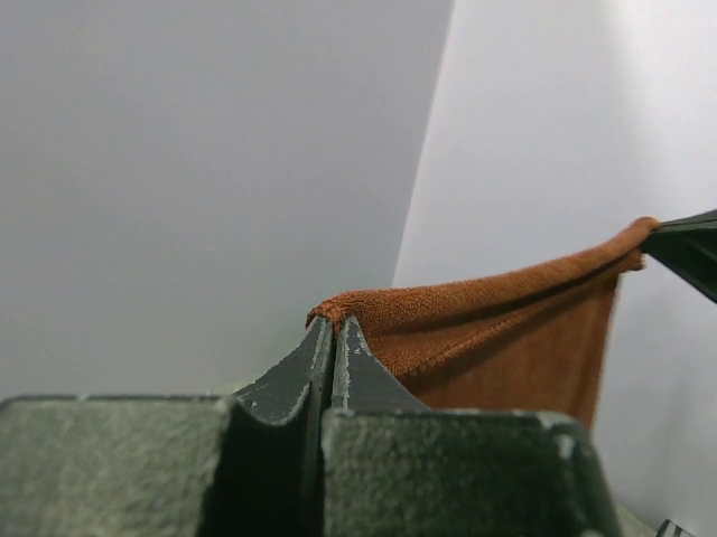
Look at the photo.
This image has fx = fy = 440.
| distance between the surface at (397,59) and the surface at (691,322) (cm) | 69.7 |
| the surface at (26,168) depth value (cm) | 53.1 |
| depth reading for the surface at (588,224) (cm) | 77.9 |
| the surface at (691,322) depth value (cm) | 69.0 |
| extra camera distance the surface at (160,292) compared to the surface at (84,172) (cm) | 14.4 |
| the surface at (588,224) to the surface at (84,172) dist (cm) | 80.3 |
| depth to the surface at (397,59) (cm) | 86.2 |
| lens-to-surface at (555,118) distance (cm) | 79.0 |
